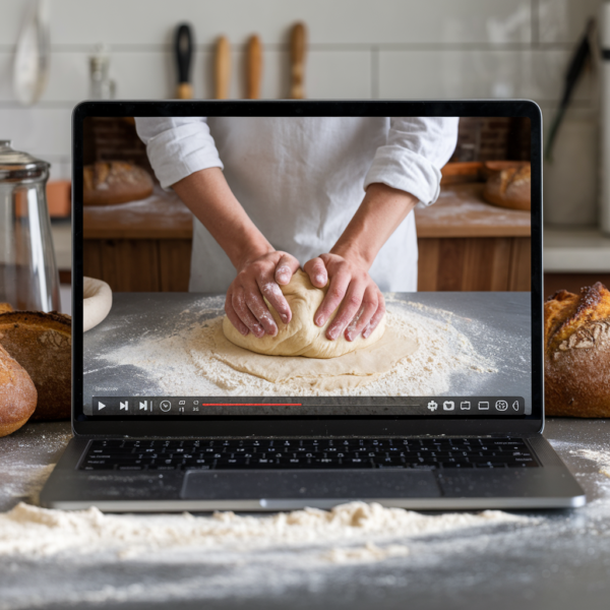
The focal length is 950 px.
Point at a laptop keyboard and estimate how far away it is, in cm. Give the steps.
Pixel: (307, 453)
Endpoints: (87, 453), (531, 453)
Size in the image = 531 - 87 = 444 px
True size: about 27.4 cm
Distance from the camera = focal length * true size / size in the image = 950 * 27.4 / 444 = 58.6 cm
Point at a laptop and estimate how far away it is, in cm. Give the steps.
Pixel: (313, 426)
Endpoints: (73, 361), (541, 328)
Size in the image = sqrt((541 - 73)^2 + (361 - 328)^2) = 469 px
True size: about 31.1 cm
Distance from the camera = focal length * true size / size in the image = 950 * 31.1 / 469 = 63.0 cm
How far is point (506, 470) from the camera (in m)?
0.564
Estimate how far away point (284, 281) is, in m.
0.645
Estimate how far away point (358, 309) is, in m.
0.648
